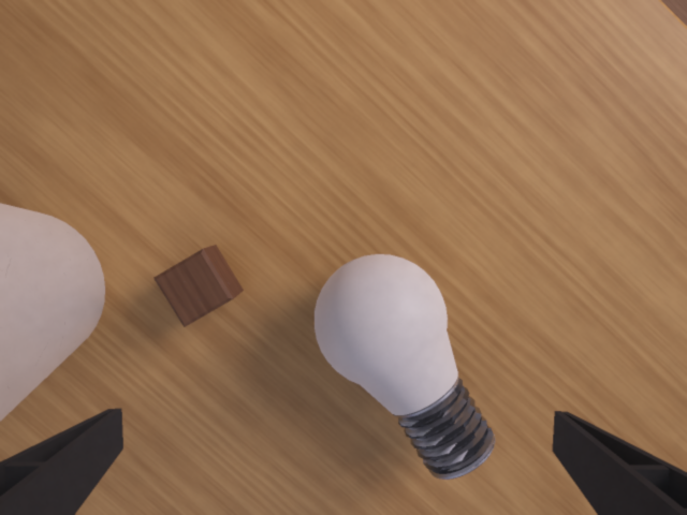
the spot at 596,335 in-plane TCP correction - Right by 3.7in, then up by 0.1in
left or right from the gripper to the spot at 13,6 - Left
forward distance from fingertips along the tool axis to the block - 2.1in
